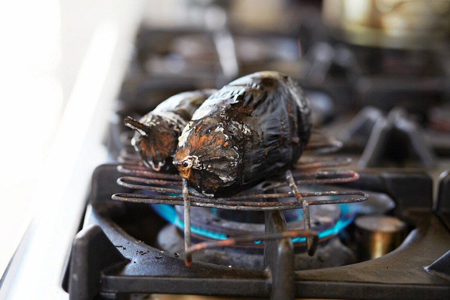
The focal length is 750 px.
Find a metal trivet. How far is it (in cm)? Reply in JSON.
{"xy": [250, 197], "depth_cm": 51.0}
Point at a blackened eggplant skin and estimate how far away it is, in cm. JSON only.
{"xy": [244, 134], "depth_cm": 49.9}
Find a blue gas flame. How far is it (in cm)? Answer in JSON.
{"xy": [327, 233], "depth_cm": 56.6}
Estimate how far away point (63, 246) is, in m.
0.521
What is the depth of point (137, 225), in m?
0.609
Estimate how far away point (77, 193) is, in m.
0.601
